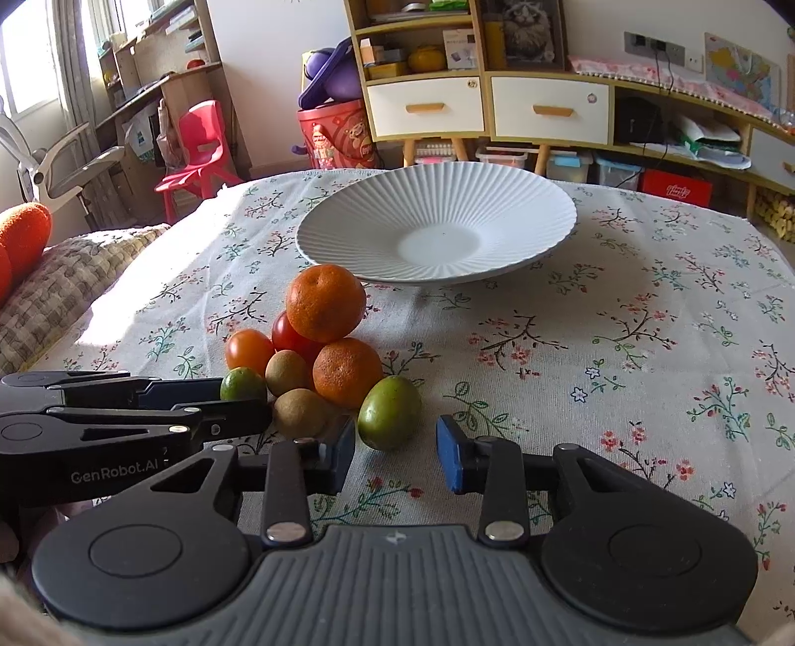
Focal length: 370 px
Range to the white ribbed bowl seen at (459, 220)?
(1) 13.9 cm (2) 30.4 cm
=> 2
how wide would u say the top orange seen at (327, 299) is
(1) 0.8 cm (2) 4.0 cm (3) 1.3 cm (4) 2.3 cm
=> 2
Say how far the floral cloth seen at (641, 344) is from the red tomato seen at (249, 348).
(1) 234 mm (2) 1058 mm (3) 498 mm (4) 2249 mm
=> 1
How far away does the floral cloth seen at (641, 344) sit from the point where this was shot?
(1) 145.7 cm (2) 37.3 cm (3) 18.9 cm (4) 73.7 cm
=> 3
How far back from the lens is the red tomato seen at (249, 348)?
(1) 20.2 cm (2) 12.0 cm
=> 1
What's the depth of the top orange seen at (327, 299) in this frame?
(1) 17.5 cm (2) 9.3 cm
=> 1
